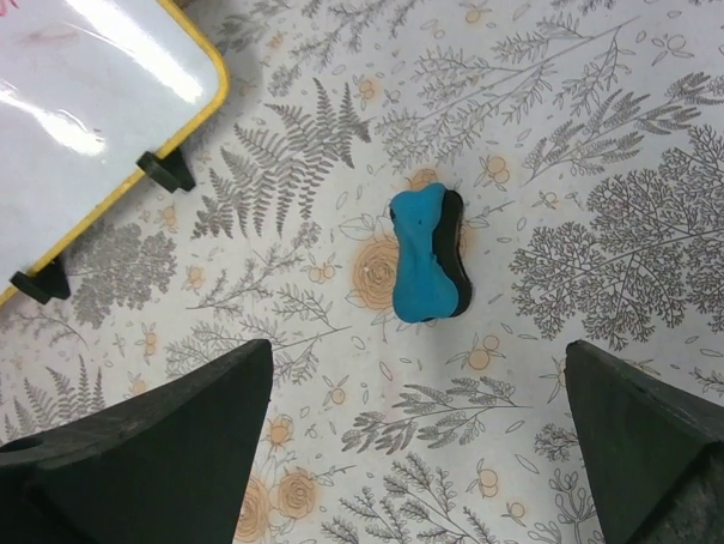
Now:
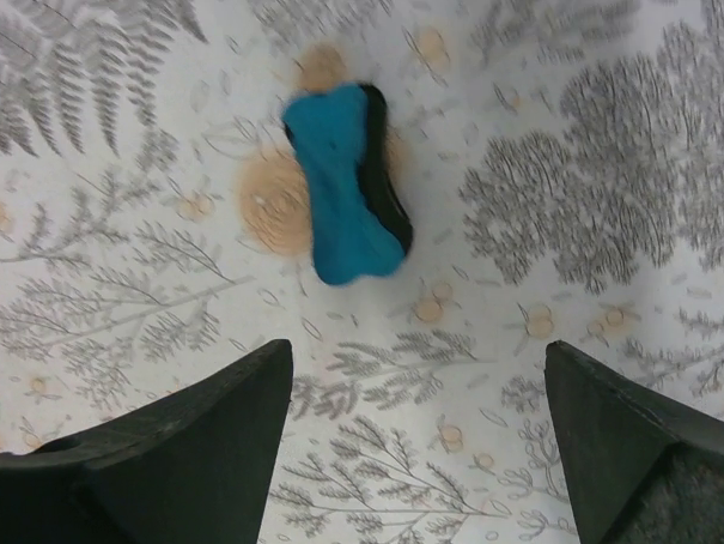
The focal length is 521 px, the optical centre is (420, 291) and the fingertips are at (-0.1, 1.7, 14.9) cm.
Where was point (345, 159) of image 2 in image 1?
[427, 231]
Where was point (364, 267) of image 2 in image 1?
[429, 309]
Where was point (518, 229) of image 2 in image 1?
[554, 294]
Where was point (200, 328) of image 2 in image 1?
[303, 366]
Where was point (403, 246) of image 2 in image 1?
[460, 296]
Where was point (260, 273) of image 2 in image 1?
[356, 323]
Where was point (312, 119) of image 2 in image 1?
[409, 204]
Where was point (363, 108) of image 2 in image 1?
[442, 195]
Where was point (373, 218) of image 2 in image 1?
[440, 270]
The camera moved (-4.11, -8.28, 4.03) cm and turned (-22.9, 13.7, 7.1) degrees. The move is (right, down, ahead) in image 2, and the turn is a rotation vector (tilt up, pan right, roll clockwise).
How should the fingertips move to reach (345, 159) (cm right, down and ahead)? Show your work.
Same point in image 1: (427, 231)
Lens distortion: small
With the camera's turn undone = (427, 231) rotated by (22.9, -13.7, -7.1) degrees = (267, -1)
Disparity in y = -1 - 159 = -160 px
Pixels from centre = -1 - 291 = -292 px
Depth = (focal length * move down - pixels from centre * move ahead) / disparity = (521 * (-8.28) - (-292) * 4.03) / (-160) = (-4313.88 - (-1176.76)) / (-160) = -3137.12 / (-160) = 19.6 cm
Right of the camera = (x - centre x) * depth / focal length = (345 - 420) * 19.6 / 521 = -2.8 cm
Down from the camera = (y - centre y) * depth / focal length = (159 - 291) * 19.6 / 521 = -5.0 cm
From the fingertips = (right, down, depth) - fingertips = (-2.8, -5.0, 19.6) - (-0.1, 1.7, 14.9) = (-2.7, -6.7, 4.7) cm
Between the fingers? no
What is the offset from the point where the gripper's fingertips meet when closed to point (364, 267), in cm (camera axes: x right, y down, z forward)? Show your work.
Same point in image 1: (429, 309)
Lens distortion: small
With the camera's turn undone = (429, 309) rotated by (22.9, -13.7, -7.1) degrees = (286, 96)
Disparity in y = 96 - 267 = -171 px
Pixels from centre = 96 - 291 = -195 px
Depth = (focal length * move down - pixels from centre * move ahead) / disparity = (521 * (-8.28) - (-195) * 4.03) / (-171) = (-4313.88 - (-785.85)) / (-171) = -3528.03 / (-171) = 20.6 cm
Right of the camera = (x - centre x) * depth / focal length = (364 - 420) * 20.6 / 521 = -2.2 cm
Down from the camera = (y - centre y) * depth / focal length = (267 - 291) * 20.6 / 521 = -0.9 cm
From the fingertips = (right, down, depth) - fingertips = (-2.2, -0.9, 20.6) - (-0.1, 1.7, 14.9) = (-2.1, -2.6, 5.7) cm
Between the fingers? no
